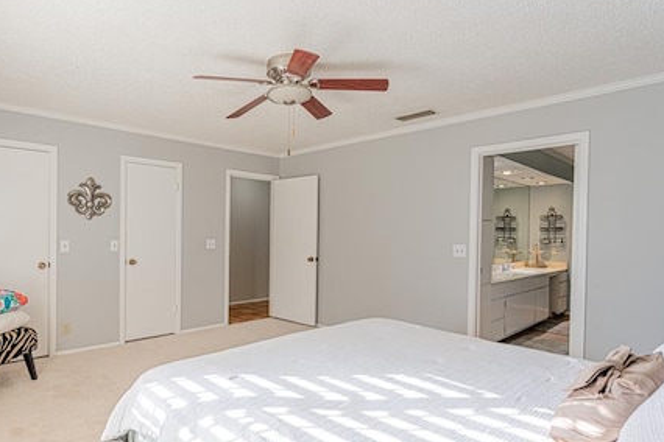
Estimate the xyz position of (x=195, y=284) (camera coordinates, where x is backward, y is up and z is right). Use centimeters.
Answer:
(-495, -76, -166)

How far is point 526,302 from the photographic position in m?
5.47

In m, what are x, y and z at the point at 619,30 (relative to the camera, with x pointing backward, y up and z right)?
(-2.63, 1.02, 1.51)

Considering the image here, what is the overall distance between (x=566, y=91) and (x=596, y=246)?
1.22 metres

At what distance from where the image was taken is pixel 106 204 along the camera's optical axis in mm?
4102

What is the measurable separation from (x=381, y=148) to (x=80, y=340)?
3.73 meters

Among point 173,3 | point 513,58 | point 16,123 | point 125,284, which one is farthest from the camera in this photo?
point 125,284

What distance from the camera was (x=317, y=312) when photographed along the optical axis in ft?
17.6

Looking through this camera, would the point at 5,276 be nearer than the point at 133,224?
Yes

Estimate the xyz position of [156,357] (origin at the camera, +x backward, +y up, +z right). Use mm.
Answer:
(-3856, -1312, -1693)

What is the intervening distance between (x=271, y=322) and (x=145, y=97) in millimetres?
3247

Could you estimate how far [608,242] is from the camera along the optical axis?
11.7ft

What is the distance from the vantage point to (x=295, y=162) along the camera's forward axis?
18.8ft

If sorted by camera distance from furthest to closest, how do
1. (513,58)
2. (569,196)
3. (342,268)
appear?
1. (569,196)
2. (342,268)
3. (513,58)

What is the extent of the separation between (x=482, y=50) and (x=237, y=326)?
13.1ft

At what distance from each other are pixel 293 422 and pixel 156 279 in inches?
145

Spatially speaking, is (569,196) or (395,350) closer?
(395,350)

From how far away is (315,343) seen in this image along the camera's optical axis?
93.3 inches

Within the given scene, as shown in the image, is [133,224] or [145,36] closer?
[145,36]

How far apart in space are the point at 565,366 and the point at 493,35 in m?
1.78

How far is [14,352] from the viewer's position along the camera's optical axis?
9.05ft

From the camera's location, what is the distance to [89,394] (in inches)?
115

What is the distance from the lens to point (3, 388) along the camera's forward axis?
2876mm
